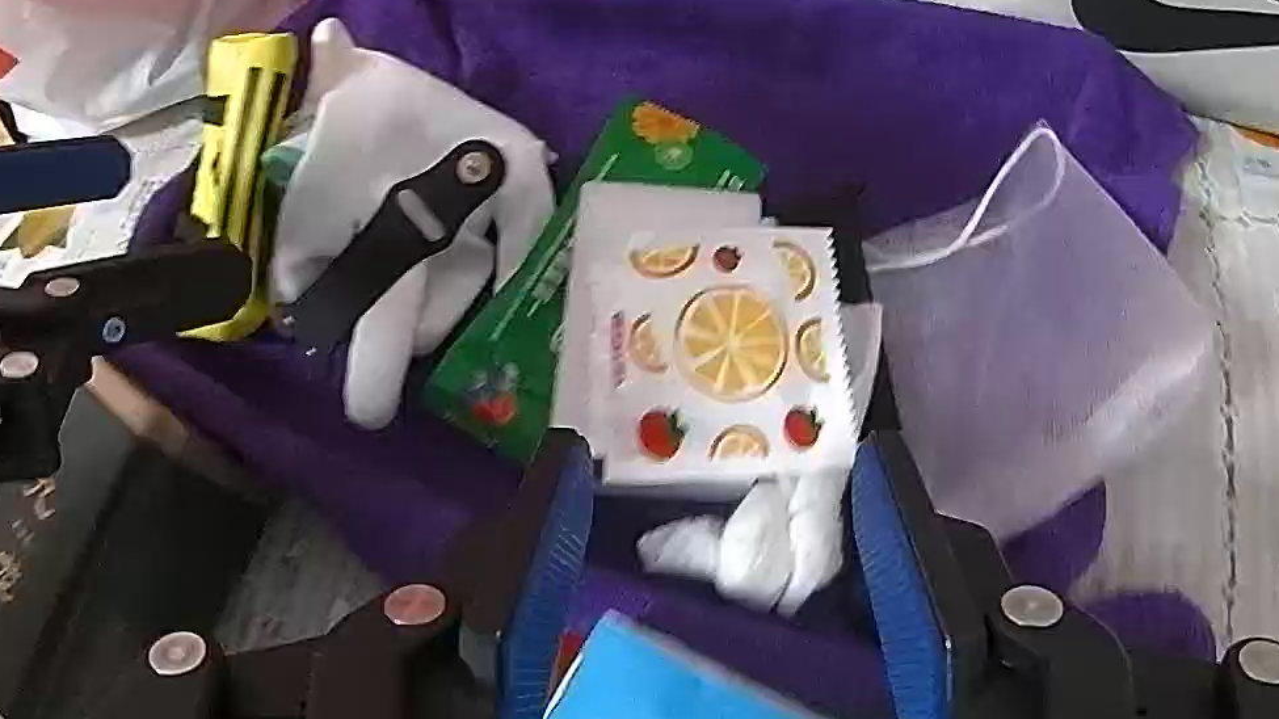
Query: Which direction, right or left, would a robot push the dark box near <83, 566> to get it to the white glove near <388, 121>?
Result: right
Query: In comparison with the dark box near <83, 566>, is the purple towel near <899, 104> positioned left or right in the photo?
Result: right
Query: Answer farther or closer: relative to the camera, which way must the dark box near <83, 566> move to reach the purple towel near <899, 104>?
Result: farther
